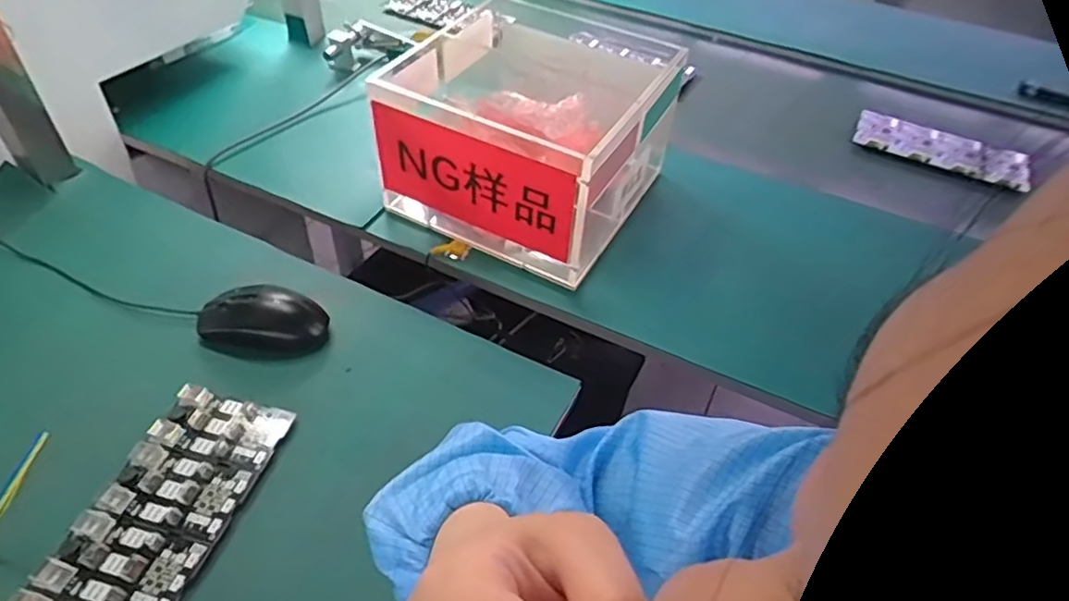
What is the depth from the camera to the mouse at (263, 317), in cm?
59.2
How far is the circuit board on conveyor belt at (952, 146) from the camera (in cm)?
91.9
